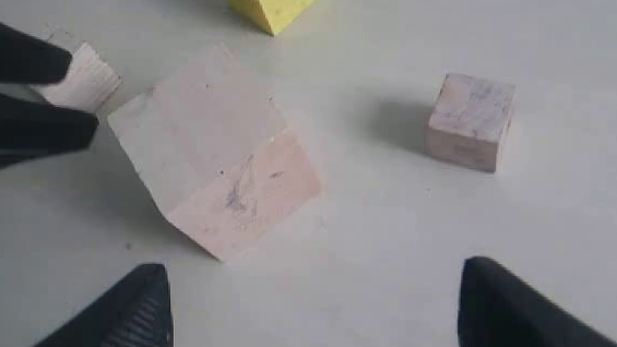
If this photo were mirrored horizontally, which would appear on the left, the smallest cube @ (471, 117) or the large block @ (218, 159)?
the smallest cube

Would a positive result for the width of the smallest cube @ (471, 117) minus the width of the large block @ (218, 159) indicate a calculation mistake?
yes

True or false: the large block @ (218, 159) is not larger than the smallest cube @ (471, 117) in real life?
false

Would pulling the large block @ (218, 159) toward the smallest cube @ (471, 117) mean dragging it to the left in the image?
no

